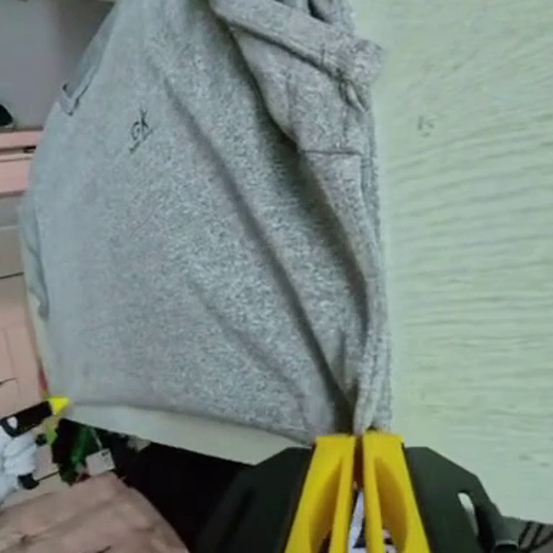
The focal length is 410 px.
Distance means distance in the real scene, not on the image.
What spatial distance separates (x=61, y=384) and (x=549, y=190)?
634 millimetres

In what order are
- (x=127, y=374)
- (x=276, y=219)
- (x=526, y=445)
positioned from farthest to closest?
(x=127, y=374), (x=276, y=219), (x=526, y=445)

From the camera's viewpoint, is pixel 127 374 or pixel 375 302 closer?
pixel 375 302

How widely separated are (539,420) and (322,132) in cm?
12.5

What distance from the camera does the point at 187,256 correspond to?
0.25 m

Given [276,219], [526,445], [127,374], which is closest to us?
[526,445]

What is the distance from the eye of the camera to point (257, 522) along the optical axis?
0.08 metres

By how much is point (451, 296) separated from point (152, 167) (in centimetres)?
21.6

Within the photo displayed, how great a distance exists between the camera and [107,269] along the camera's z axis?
1.153 feet

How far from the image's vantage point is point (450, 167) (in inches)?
5.12

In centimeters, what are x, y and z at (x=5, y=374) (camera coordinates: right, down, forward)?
(-199.6, 51.5, 266.2)

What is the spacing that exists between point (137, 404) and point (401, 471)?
30.3 centimetres

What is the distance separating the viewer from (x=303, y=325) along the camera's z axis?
0.18 meters

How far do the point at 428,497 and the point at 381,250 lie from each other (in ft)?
0.30

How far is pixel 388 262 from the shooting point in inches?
5.86

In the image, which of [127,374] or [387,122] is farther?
[127,374]

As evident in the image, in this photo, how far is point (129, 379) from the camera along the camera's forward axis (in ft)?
1.11

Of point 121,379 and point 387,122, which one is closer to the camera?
point 387,122

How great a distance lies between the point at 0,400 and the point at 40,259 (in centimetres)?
273.5

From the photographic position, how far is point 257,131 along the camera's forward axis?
191 millimetres

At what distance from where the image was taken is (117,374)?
362 mm

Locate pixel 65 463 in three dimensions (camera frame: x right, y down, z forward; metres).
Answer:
(-0.798, 0.595, 1.301)

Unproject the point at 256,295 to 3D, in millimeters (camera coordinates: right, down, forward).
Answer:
(-10, 9, 201)
